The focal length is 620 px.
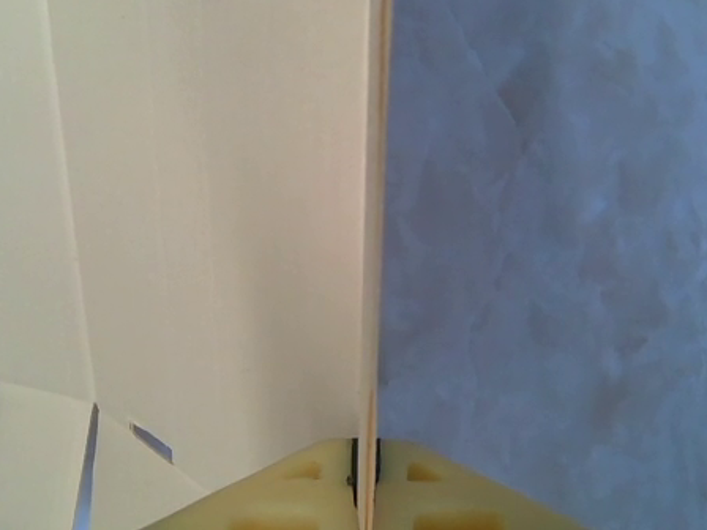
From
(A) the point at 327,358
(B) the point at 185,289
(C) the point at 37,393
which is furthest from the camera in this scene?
(C) the point at 37,393

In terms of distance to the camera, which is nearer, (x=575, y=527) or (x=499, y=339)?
(x=575, y=527)

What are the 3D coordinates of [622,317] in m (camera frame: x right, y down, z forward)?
(0.139, 0.027, 0.319)

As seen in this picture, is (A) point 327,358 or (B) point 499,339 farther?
(B) point 499,339

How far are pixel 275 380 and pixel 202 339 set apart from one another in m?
0.027

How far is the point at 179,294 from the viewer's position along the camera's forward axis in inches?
5.66

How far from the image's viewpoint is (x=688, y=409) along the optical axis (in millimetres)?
338

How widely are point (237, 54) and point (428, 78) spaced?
17.7cm

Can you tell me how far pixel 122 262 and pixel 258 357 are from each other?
52mm

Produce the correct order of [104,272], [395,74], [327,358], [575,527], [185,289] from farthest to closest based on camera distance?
[395,74] → [104,272] → [185,289] → [327,358] → [575,527]

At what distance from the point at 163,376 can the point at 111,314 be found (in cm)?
2.4

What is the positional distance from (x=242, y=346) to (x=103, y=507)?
90 mm

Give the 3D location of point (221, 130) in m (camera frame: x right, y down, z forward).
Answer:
(-0.025, -0.026, 0.120)

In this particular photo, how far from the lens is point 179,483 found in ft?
0.522

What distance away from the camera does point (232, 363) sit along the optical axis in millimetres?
134

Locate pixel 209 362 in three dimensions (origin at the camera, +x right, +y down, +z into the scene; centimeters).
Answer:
(-3.2, 2.2, 14.1)

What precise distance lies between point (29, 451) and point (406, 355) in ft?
0.491

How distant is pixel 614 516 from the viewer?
322mm

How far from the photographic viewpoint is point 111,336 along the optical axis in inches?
6.63

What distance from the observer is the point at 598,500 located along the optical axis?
1.043 feet

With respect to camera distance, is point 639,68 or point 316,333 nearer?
point 316,333

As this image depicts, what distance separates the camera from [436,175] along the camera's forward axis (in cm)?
27.7

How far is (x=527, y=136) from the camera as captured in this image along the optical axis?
0.965ft
